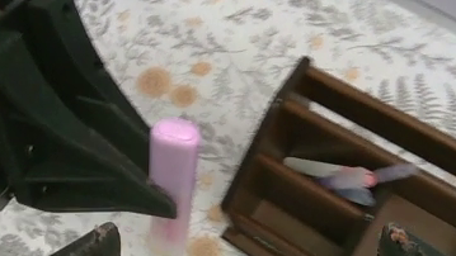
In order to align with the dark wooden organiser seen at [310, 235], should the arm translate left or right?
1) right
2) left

1

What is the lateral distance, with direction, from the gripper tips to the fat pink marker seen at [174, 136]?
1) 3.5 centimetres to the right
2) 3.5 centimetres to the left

2

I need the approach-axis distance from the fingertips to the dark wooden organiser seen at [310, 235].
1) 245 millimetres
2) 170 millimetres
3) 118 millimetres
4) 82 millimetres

2

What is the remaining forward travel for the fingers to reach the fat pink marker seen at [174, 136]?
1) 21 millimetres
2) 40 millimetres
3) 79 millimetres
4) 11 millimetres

3

